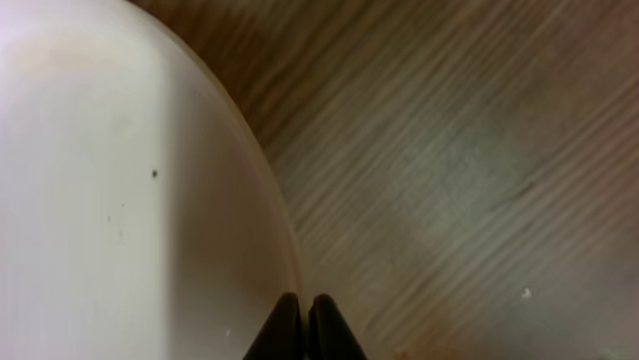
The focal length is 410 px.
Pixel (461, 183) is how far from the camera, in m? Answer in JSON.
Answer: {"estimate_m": 0.241}
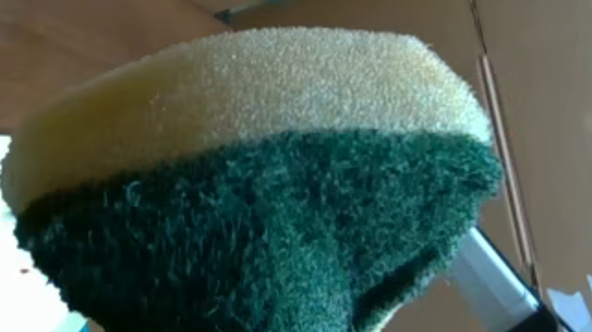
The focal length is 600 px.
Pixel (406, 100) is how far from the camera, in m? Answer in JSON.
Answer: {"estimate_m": 0.072}
